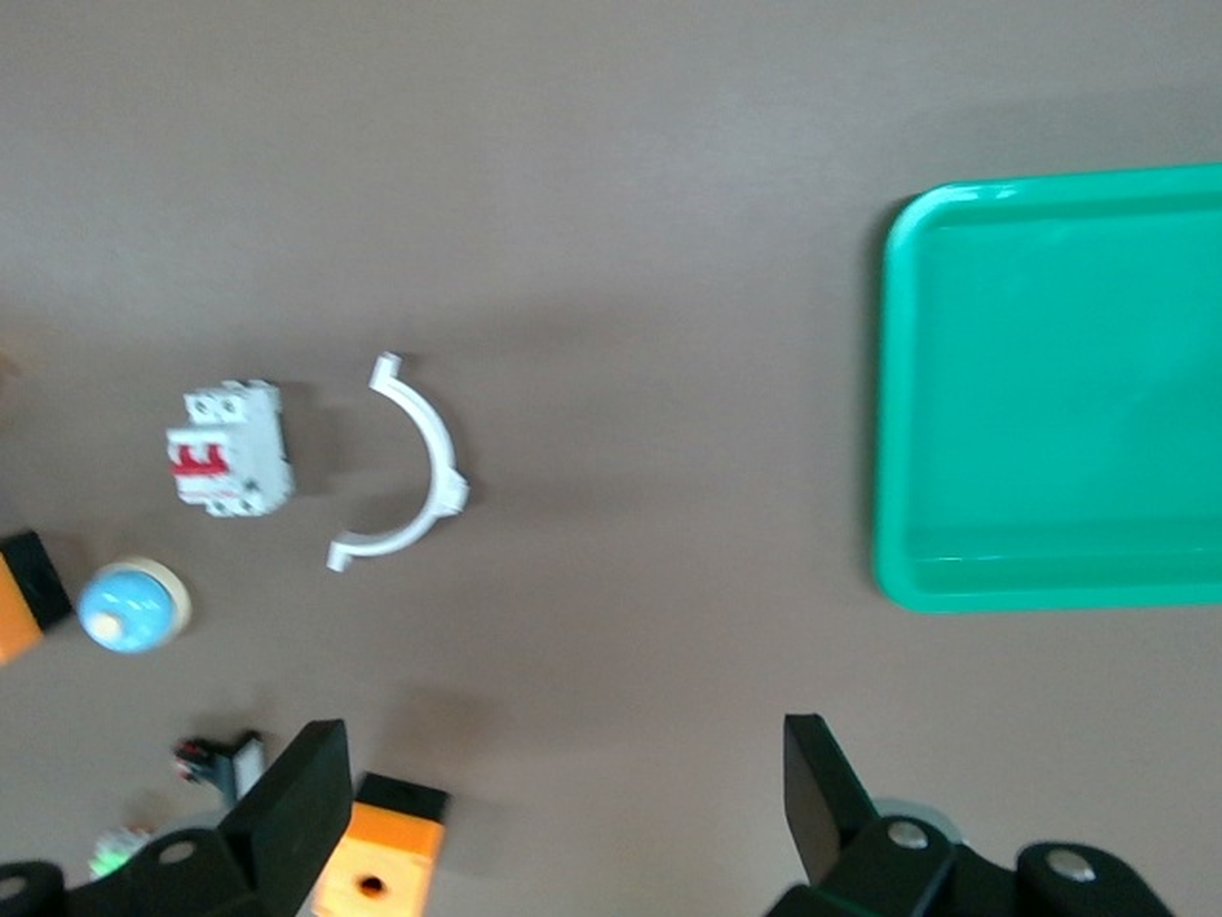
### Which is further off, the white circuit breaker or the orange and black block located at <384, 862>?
the orange and black block

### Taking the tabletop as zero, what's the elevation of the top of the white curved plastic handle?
1.9 cm

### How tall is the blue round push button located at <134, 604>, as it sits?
3.9 cm

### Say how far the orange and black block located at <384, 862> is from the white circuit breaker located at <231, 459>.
29.8 cm

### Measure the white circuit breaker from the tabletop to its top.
6.7 cm

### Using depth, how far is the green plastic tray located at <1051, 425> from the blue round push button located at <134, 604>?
61.6 cm

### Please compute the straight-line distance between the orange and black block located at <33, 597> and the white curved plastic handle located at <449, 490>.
31.0 cm

